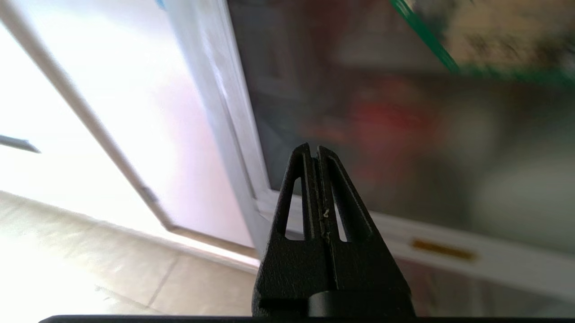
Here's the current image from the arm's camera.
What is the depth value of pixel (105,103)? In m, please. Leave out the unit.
0.860
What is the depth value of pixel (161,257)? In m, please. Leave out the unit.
1.487
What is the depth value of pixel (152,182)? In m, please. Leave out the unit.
1.153
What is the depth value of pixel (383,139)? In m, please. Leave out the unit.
0.334
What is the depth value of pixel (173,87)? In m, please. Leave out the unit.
0.708
